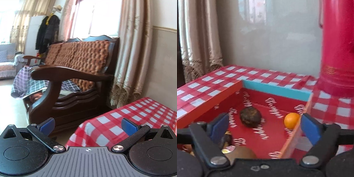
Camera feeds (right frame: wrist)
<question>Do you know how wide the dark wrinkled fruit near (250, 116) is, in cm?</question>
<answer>About 4.4 cm.</answer>
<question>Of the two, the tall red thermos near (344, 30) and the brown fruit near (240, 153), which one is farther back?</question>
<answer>The tall red thermos.</answer>
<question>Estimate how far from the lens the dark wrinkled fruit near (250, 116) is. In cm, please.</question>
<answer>About 28.4 cm.</answer>
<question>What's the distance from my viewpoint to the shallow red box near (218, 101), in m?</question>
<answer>About 0.299 m.</answer>
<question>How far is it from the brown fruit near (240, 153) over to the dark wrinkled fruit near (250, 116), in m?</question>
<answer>About 0.108 m.</answer>
